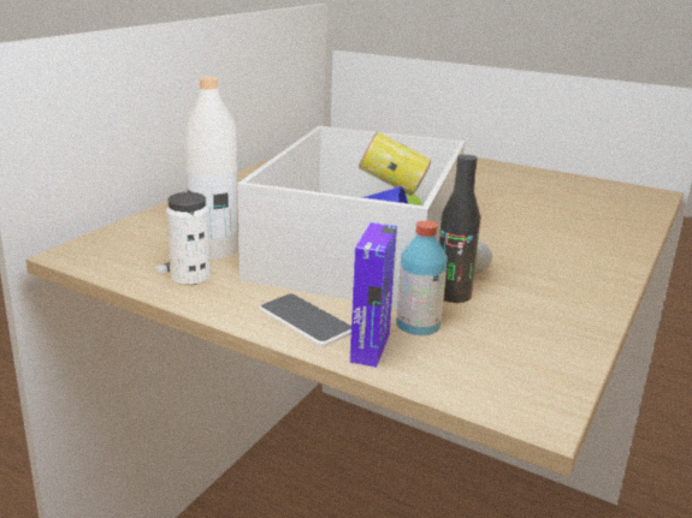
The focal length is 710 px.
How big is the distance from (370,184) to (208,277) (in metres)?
0.447

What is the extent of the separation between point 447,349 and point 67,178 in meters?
0.783

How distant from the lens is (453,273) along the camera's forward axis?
111.7cm

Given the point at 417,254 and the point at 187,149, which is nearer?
the point at 417,254

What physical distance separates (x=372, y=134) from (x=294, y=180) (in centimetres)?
20.1

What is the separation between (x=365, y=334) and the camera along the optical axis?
94.4 centimetres

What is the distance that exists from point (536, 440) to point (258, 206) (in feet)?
1.748

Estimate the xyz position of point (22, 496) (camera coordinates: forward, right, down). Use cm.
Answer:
(195.3, -89.4, 65.8)

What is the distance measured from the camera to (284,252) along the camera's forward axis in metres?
1.131

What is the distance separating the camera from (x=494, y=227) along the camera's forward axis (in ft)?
4.712

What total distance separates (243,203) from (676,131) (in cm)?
106.8

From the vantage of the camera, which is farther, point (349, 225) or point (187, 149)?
point (187, 149)

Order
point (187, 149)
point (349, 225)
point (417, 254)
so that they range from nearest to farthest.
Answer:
point (417, 254) → point (349, 225) → point (187, 149)

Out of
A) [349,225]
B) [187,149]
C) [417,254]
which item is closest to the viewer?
[417,254]

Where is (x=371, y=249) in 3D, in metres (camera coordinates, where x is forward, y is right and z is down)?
(0.892, 0.031, -0.012)

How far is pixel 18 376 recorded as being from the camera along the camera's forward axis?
4.416 feet

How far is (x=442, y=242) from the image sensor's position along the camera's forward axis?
111.2 cm

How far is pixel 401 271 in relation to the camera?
40.32 inches

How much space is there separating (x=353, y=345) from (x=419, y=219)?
0.713 ft

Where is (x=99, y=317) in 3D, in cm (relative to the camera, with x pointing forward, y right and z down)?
(147.9, -51.9, 12.5)

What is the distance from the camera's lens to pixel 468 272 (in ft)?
3.673

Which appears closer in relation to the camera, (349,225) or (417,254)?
(417,254)

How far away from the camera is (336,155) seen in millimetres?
1462
